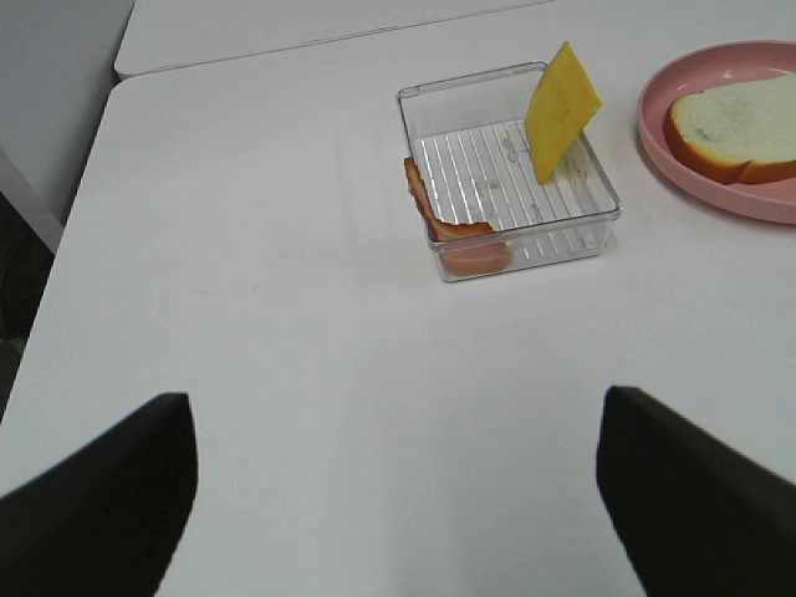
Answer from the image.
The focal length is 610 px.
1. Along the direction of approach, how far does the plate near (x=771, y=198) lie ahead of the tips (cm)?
31
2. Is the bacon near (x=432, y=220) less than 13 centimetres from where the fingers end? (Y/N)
N
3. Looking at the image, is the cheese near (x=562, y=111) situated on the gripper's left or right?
right
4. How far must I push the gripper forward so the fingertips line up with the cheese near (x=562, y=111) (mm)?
394
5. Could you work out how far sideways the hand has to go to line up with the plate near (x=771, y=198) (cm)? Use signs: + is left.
-26
